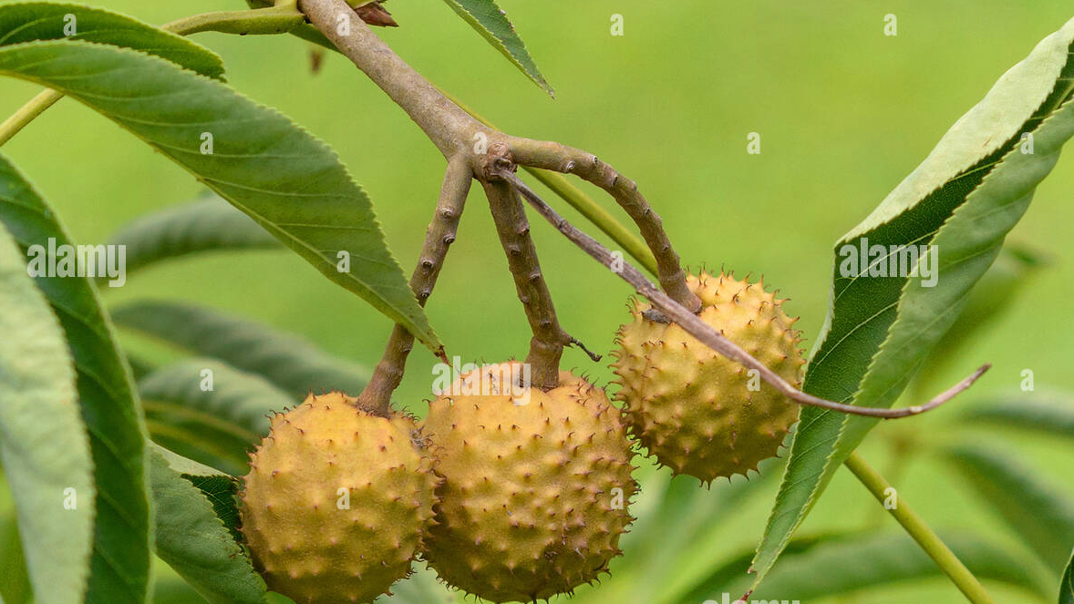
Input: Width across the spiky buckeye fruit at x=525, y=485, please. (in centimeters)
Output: 3.5 centimeters
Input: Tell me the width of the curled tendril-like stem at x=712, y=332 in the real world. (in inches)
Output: 0.1 inches
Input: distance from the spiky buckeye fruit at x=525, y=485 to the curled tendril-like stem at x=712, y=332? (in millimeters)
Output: 51 millimeters
